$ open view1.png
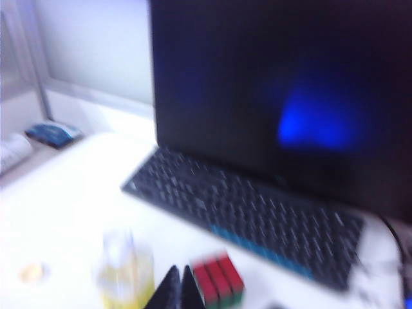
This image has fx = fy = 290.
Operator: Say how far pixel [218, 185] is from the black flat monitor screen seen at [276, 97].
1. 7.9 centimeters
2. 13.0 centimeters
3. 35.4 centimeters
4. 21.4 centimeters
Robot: 4
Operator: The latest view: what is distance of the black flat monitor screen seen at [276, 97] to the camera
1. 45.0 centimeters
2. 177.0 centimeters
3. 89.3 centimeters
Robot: 1
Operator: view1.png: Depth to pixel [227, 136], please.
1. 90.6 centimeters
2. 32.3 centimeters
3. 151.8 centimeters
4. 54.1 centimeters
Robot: 4
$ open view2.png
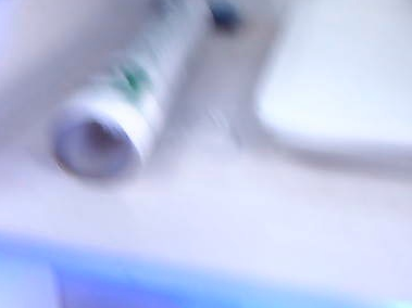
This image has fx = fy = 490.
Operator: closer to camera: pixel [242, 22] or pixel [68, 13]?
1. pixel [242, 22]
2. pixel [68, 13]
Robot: 2
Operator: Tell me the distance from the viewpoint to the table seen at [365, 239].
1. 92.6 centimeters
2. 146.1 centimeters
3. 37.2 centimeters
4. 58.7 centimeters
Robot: 3
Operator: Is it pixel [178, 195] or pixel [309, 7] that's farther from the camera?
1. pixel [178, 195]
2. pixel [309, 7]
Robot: 2
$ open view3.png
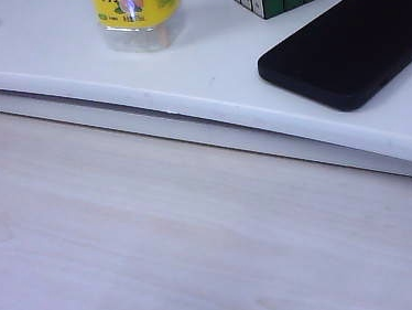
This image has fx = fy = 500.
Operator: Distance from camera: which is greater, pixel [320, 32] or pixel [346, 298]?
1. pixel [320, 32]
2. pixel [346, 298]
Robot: 1
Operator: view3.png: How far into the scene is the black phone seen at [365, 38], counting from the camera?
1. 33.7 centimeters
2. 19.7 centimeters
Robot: 1
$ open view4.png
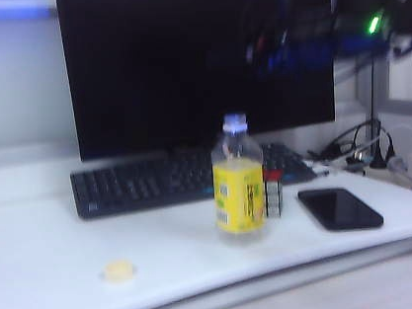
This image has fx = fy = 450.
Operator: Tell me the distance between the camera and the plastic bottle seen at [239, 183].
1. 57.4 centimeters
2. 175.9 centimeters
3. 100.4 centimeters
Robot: 1
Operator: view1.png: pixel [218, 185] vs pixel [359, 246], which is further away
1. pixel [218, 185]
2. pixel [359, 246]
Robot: 1
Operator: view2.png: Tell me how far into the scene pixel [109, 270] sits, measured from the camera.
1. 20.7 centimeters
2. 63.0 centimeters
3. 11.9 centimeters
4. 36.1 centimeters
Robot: 4
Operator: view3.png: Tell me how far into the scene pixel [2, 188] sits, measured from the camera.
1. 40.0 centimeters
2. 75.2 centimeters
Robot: 1
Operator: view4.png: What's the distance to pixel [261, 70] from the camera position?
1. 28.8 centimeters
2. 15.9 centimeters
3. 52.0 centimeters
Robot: 3
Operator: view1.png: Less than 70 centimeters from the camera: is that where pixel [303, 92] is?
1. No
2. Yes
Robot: 2
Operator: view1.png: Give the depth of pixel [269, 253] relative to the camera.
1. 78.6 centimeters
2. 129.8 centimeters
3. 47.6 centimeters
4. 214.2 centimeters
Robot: 3
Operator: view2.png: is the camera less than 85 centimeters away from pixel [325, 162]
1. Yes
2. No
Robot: 1
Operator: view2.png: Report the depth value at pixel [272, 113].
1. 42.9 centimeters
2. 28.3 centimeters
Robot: 1
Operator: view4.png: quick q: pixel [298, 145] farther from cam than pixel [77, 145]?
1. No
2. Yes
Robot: 2
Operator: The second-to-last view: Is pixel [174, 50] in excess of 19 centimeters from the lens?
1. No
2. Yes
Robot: 2
